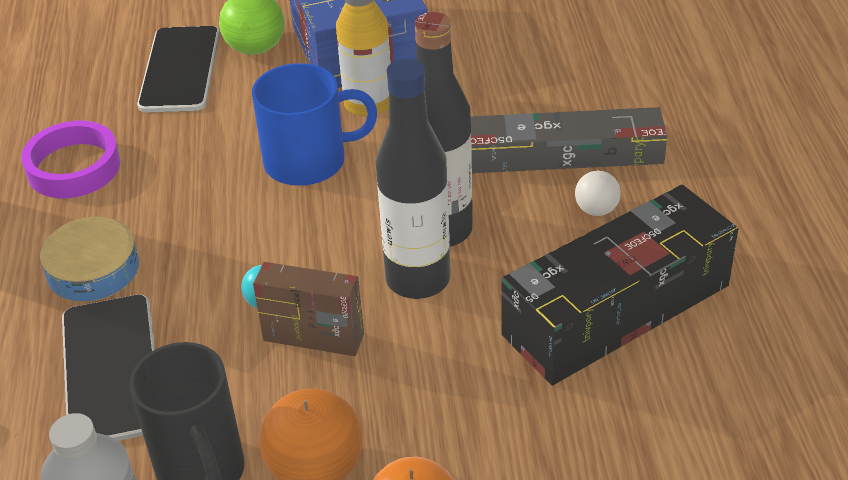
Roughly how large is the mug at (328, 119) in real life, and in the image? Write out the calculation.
Physical span ≈ 11.8 cm
Endpoints: (258, 131), (376, 111)
Span in pixels = sqrt((376 - 258)^2 + (131 - 111)^2) = 120 px
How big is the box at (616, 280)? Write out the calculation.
Physical span ≈ 21.6 cm
Endpoints: (509, 341), (726, 218)
Span in pixels = sqrt((726 - 509)^2 + (341 - 218)^2) = 249 px
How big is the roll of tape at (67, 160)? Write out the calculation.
Physical span ≈ 9.2 cm
Endpoints: (26, 174), (116, 144)
Span in pixels = sqrt((116 - 26)^2 + (174 - 144)^2) = 95 px
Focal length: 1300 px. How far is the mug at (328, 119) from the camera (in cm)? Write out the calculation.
Distance from the camera = focal length * physical span / span in pixels = 1300 * 11.8 / 120 = 127.8 cm
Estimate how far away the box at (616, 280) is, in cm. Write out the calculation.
Distance from the camera = focal length * physical span / span in pixels = 1300 * 21.6 / 249 = 112.8 cm
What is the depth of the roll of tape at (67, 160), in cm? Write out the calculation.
Distance from the camera = focal length * physical span / span in pixels = 1300 * 9.2 / 95 = 125.9 cm
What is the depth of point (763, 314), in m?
1.144
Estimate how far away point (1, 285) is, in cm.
120.8
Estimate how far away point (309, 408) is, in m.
0.992
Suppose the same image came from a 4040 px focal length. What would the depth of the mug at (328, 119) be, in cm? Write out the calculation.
Distance from the camera = focal length * physical span / span in pixels = 4040 * 11.8 / 120 = 397.3 cm
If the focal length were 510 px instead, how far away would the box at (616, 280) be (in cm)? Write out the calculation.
Distance from the camera = focal length * physical span / span in pixels = 510 * 21.6 / 249 = 44.2 cm
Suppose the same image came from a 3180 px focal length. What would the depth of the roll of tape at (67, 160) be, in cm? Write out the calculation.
Distance from the camera = focal length * physical span / span in pixels = 3180 * 9.2 / 95 = 308.0 cm
